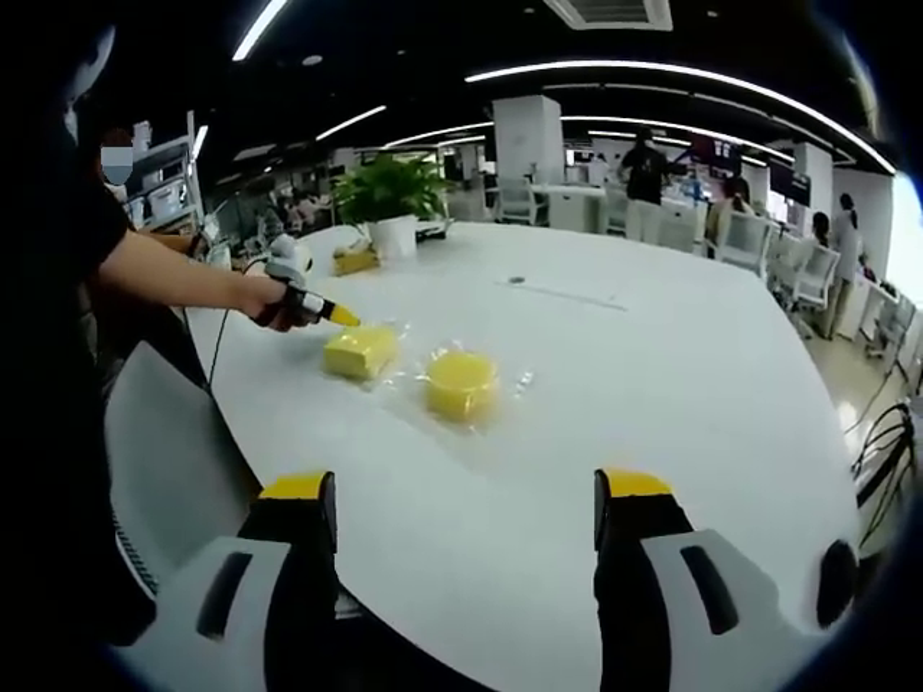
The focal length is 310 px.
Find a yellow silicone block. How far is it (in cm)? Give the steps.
Position in the image: (459, 378)
Edge pixels: (427, 387), (496, 387)
Span in the image = 496 - 427 = 69 px
True span: about 7.5 cm
Depth = focal length * true span / span in the image = 310 * 7.5 / 69 = 33.7 cm
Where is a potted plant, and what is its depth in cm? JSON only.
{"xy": [390, 193], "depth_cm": 76.6}
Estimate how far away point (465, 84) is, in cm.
371.9
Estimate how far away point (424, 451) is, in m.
0.290
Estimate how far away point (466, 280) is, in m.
0.685
